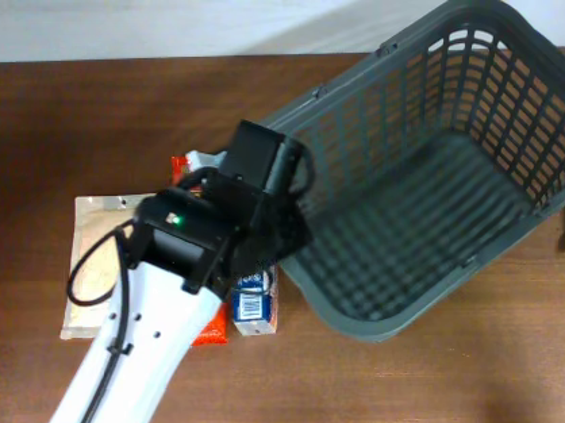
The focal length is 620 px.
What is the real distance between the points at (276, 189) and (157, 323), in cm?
15.5
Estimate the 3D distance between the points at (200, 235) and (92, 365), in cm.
11.1
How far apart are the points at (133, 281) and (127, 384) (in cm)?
6.9
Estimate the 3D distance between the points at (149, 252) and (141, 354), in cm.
7.1
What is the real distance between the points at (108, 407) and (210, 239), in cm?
12.7
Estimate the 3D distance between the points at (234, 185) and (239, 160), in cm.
2.1
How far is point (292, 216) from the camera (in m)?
0.614
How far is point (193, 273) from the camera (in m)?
0.423
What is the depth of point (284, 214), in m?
0.614
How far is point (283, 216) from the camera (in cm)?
61.4
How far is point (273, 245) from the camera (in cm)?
56.7
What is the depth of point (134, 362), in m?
0.408
